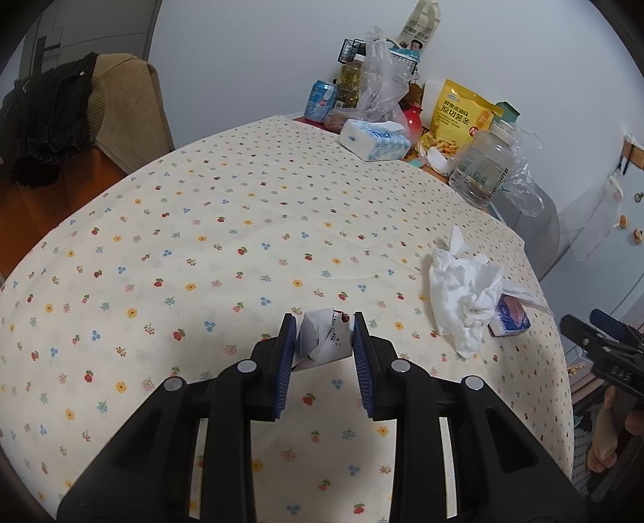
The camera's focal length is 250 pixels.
From the camera's viewpoint, the closer of the crumpled paper scrap at x=322, y=338 and the floral tablecloth at x=201, y=225 is the crumpled paper scrap.
Of the spot at x=409, y=154 and the spot at x=511, y=302, the camera is farther from the spot at x=409, y=154.
The range from the camera to the spot at x=301, y=307 is 17.7 cm.
The spot at x=199, y=241 is at a depth of 19.0 cm.
The camera is separated from the spot at x=516, y=210 by 78.8 cm.
